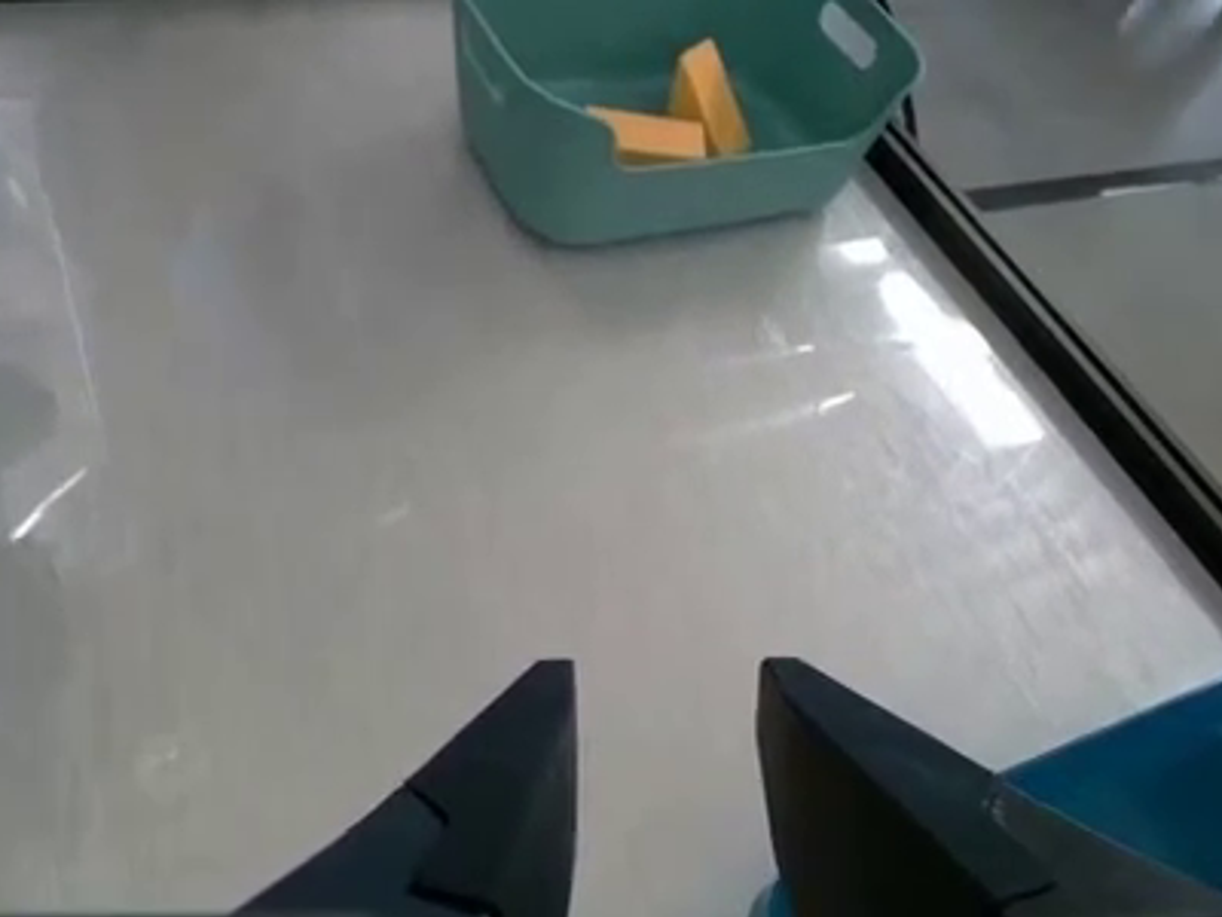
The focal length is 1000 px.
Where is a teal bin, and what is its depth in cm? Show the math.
Pixel: (557, 56)
Edges: (465, 122), (881, 122)
Apparent size = 881 − 465 = 416 px
Actual size ≈ 19.9 cm
Distance from the camera = focal length × actual size / apparent size = 1000 × 19.9 / 416 = 47.8 cm
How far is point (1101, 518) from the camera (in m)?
0.420
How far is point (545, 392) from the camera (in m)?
0.401
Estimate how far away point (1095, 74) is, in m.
2.490
